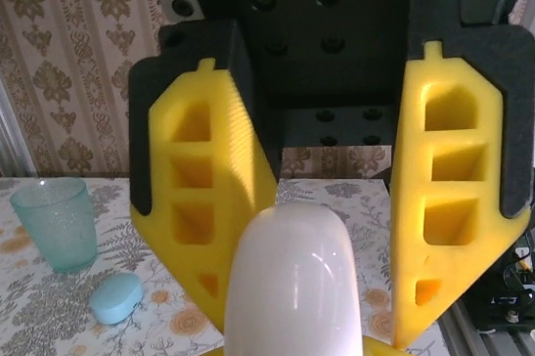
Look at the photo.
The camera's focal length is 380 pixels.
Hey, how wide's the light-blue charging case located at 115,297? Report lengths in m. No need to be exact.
roughly 0.06 m
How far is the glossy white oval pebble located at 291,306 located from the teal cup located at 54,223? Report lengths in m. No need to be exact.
roughly 0.45 m
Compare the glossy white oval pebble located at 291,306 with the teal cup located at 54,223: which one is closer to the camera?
the glossy white oval pebble
